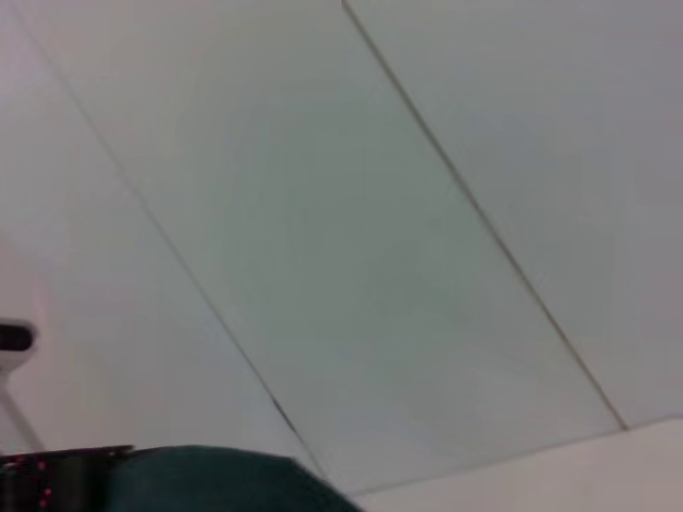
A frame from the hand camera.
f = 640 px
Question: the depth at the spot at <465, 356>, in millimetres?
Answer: 569 millimetres.

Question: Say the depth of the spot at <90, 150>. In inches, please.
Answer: 28.1 inches.

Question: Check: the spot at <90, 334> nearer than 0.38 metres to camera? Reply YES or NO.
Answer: NO.

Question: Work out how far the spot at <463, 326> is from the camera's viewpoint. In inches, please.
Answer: 21.9 inches.

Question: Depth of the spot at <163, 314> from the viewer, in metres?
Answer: 0.768 metres.

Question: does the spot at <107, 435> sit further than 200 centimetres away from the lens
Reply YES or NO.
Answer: NO.

